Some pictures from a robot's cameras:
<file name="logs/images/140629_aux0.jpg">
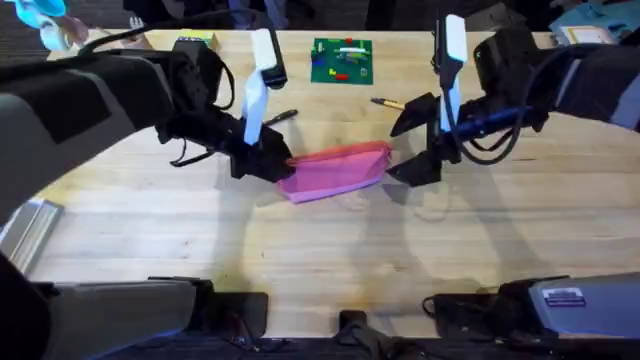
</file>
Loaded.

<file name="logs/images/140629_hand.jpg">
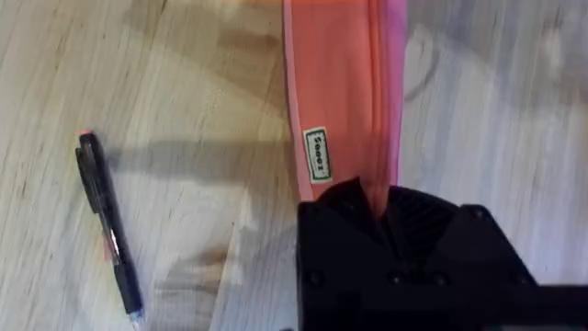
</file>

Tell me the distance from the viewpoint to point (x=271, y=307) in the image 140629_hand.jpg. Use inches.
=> 10.0 inches.
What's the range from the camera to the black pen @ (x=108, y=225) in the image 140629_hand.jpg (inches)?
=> Around 9.1 inches.
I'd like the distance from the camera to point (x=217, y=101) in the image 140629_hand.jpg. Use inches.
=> About 10.1 inches.
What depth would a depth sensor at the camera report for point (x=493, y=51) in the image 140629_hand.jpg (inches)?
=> Somewhere near 11.8 inches.
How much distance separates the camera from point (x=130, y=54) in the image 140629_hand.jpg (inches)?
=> Approximately 9.8 inches.
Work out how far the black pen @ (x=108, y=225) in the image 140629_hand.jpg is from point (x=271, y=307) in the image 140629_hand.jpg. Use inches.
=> Around 5.1 inches.
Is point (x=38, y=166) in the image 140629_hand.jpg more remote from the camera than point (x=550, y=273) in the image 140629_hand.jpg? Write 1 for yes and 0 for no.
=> 0
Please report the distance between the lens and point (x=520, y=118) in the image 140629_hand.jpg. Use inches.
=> 11.8 inches from the camera.
